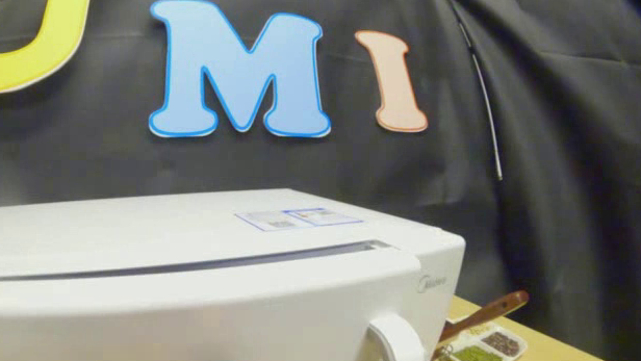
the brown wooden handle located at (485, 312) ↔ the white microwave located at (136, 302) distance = 14.5 inches
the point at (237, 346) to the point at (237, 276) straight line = 1.5 inches
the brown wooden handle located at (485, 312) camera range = 12.9 inches
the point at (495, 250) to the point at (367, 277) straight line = 39.5 inches
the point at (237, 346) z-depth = 5.0 inches
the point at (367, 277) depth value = 6.5 inches
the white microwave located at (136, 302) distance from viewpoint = 4.1 inches
